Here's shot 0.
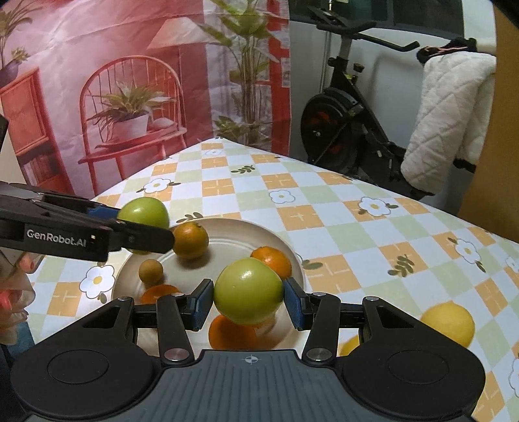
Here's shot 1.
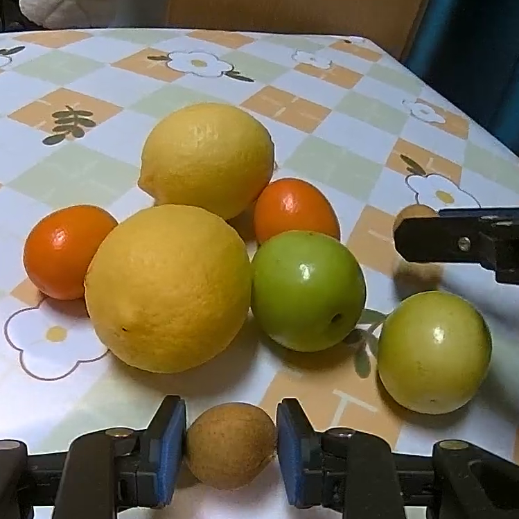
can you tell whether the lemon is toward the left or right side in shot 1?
left
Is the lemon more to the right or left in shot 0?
right
